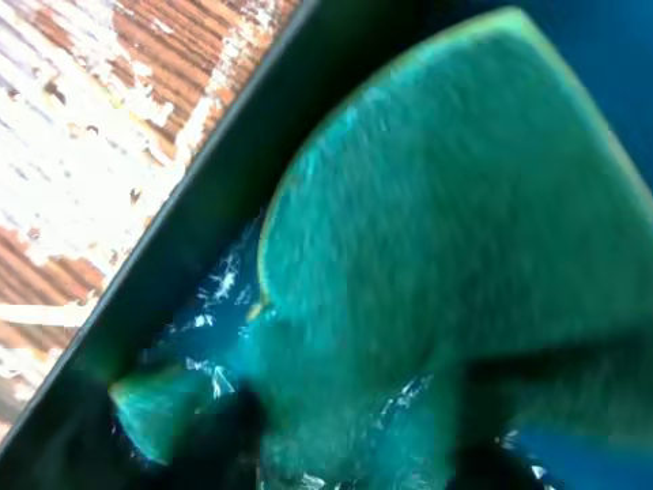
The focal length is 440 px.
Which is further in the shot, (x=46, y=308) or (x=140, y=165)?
(x=46, y=308)

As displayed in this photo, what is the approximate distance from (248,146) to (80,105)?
0.040 metres

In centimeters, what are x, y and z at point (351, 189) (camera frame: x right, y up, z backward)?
(0.4, 0.9, -7.3)

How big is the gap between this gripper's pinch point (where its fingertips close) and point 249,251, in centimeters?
3.9

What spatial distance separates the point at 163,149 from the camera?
0.097 meters

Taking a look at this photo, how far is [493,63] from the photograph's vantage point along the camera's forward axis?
2.40 inches

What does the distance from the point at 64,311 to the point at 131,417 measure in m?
0.040

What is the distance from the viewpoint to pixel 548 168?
65 mm

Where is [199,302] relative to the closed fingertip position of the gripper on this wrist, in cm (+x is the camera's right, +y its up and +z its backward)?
(-3.4, 2.0, -1.1)

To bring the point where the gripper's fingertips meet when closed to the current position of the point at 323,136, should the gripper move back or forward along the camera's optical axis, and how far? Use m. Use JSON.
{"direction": "back", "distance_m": 0.023}

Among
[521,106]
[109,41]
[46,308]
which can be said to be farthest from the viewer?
[46,308]

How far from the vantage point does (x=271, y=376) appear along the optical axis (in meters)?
0.093

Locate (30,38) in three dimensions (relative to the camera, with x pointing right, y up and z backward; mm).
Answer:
(-62, 43, -95)

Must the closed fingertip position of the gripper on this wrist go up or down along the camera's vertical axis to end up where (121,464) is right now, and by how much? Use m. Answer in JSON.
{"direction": "down", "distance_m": 0.026}

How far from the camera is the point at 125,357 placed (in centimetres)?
11.4

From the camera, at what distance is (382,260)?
7.6 centimetres

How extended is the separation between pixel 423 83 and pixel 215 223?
0.055 m

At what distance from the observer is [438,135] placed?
66mm

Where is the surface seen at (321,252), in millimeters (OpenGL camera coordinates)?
(-1, -1, -79)

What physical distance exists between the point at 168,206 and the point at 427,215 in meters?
0.060

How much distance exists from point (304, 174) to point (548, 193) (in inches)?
1.55

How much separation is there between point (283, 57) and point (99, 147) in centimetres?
4.8

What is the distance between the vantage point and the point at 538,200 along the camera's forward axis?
67 millimetres

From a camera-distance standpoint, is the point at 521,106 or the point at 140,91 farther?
the point at 140,91

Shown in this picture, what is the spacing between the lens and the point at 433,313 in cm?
7.7

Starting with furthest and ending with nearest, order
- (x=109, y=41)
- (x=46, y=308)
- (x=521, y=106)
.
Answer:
(x=46, y=308) > (x=109, y=41) > (x=521, y=106)

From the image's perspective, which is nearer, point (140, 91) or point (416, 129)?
point (416, 129)
